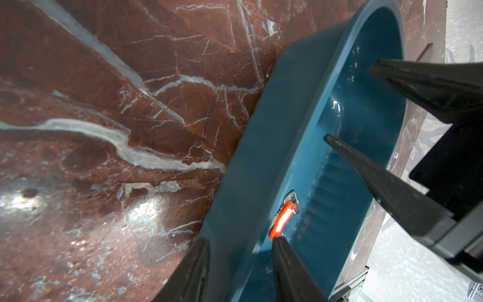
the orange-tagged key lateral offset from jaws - 55 millimeters to the right
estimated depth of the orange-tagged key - 198 millimeters
